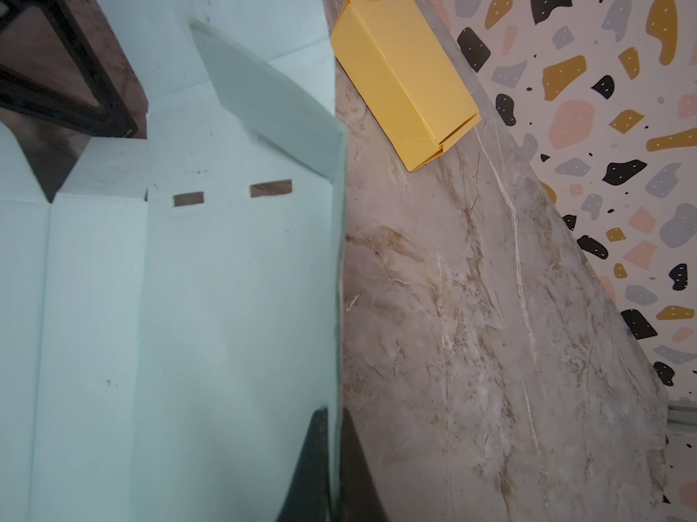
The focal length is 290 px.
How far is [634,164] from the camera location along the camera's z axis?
1.383ft

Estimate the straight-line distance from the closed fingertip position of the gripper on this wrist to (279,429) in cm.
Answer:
1.9

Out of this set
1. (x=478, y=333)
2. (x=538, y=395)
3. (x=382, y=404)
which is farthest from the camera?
(x=538, y=395)

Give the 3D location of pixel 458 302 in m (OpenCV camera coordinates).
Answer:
(0.110, 0.039, 0.304)

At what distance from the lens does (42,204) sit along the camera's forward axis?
0.420 feet

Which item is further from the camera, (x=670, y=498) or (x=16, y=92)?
(x=670, y=498)

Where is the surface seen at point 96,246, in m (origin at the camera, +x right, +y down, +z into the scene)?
(-0.117, -0.006, 0.129)

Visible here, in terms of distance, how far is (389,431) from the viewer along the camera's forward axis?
228 millimetres

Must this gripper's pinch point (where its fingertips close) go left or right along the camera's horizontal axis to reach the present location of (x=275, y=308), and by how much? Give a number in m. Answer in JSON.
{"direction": "left", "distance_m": 0.021}

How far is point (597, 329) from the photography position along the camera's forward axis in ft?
1.472

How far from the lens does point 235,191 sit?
118 millimetres

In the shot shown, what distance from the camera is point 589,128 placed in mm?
429

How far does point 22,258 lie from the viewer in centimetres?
12.1

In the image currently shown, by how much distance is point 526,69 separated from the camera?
43.5 cm

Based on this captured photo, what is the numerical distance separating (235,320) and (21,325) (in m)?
0.096

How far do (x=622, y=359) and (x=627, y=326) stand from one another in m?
0.069

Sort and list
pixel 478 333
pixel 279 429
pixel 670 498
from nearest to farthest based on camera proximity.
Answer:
pixel 279 429 < pixel 478 333 < pixel 670 498

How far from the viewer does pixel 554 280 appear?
1.372 feet

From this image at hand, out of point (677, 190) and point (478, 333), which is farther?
point (677, 190)

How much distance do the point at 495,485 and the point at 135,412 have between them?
295 millimetres

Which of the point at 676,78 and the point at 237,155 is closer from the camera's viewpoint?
the point at 237,155

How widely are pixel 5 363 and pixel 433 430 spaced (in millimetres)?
268

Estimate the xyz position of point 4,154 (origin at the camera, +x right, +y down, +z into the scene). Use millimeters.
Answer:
(-158, -46, 124)

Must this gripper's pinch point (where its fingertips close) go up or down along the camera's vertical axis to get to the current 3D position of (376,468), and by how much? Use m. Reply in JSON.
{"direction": "down", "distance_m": 0.090}

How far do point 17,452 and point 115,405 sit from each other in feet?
0.117

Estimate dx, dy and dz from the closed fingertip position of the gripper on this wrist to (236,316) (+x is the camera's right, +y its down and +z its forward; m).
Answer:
(-0.037, -0.029, 0.017)

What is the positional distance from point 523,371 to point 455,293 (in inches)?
4.67
